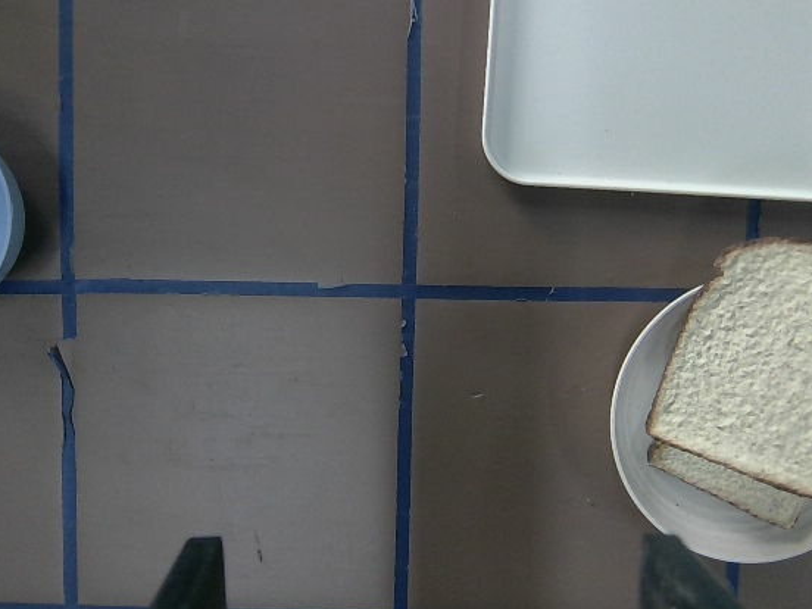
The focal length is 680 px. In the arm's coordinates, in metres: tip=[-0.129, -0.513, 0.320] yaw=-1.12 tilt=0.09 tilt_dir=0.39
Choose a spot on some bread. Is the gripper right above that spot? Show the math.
Bread: pixel (746, 400)
Going straight down, the gripper lands at: (392, 380)
Error right in the picture ≈ 0.226 m
Error up in the picture ≈ -0.011 m
Picture right, in the arm's axes = (cos(yaw), sin(yaw)) = (cos(-1.12), sin(-1.12)) = (0.436, -0.900)
Picture up, in the arm's axes = (-sin(yaw), cos(yaw)) = (0.900, 0.436)
Move = error right × picture right + error up × picture up = 0.226 × (0.436, -0.900) + (-0.011) × (0.900, 0.436) = (0.089, -0.208) m
Target = tip + move = (-0.129, -0.513) + (0.089, -0.208) = (-0.040, -0.721) m
Length of the move = √(0.089² + (-0.208)²) = 0.226 m
Lined up (within 0.02 m)? 0.226 ≥ 0.02, so no
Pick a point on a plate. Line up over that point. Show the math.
Plate: pixel (717, 530)
Going straight down, the gripper lands at: (392, 380)
Error right in the picture ≈ 0.225 m
Error up in the picture ≈ -0.108 m
Picture right, in the arm's axes = (cos(yaw), sin(yaw)) = (cos(-1.12), sin(-1.12)) = (0.436, -0.900)
Picture up, in the arm's axes = (-sin(yaw), cos(yaw)) = (0.900, 0.436)
Move = error right × picture right + error up × picture up = 0.225 × (0.436, -0.900) + (-0.108) × (0.900, 0.436) = (0.001, -0.250) m
Target = tip + move = (-0.129, -0.513) + (0.001, -0.250) = (-0.128, -0.763) m
Length of the move = √(0.001² + (-0.250)²) = 0.250 m
Lined up before moving (within 0.02 m)? 0.250 ≥ 0.02, so no
